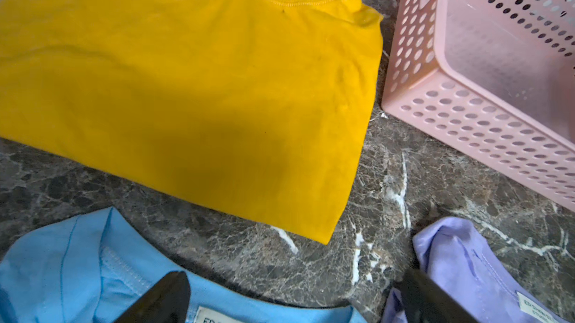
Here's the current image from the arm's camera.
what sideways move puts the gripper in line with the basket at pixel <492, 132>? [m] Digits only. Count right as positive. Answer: 0.181
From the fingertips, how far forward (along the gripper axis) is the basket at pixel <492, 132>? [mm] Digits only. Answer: 137
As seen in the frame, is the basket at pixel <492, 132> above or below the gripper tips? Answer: above
